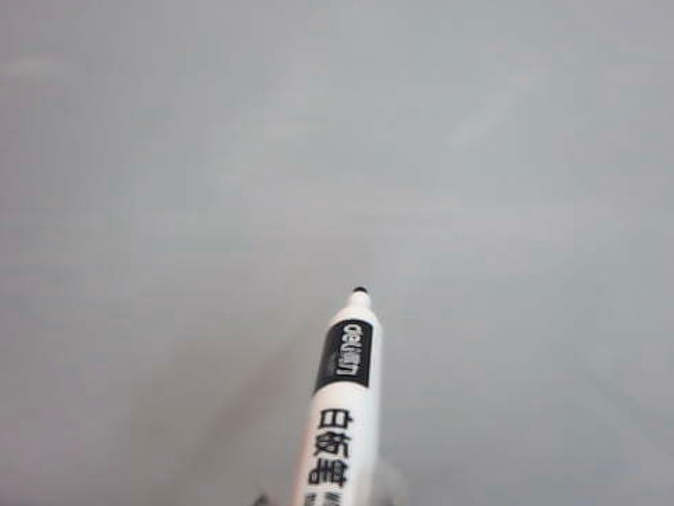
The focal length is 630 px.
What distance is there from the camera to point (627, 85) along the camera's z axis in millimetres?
264

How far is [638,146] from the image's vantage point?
0.262 meters

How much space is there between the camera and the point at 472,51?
27.2 cm

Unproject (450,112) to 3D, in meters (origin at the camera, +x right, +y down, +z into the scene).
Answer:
(0.050, -0.062, 0.275)

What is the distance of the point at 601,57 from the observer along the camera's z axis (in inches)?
10.46

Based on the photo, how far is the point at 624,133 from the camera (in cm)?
26.3

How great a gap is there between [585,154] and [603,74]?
0.035 metres

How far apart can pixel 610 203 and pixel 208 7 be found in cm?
19.5

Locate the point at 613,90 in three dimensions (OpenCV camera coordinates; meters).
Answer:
(0.118, -0.070, 0.264)

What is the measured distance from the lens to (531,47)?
269 millimetres

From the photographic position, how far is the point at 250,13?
28.4cm

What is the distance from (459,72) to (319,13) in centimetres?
6.7

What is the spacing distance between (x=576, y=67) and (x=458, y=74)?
50mm

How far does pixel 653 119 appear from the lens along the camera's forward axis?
10.29 inches
